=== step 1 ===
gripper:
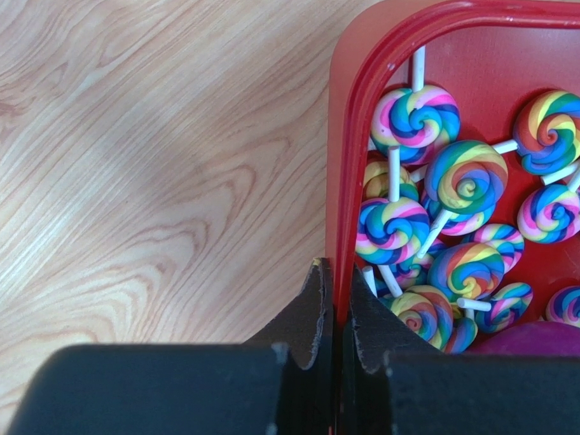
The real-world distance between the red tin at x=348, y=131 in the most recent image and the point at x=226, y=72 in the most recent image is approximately 3 inches.
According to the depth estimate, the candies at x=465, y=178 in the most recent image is 5 inches from the camera.
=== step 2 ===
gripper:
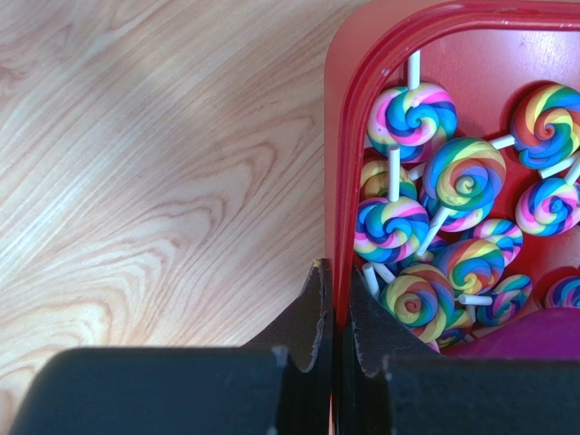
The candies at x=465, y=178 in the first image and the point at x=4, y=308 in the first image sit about 7 inches from each other.
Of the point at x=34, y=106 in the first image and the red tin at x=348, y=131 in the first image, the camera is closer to the red tin at x=348, y=131 in the first image.
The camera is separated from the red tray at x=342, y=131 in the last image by 4 inches.
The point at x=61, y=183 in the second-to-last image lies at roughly 7 inches from the camera.
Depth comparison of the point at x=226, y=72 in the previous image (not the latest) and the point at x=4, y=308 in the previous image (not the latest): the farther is the point at x=4, y=308 in the previous image (not the latest).
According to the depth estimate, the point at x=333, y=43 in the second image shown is 5 inches from the camera.
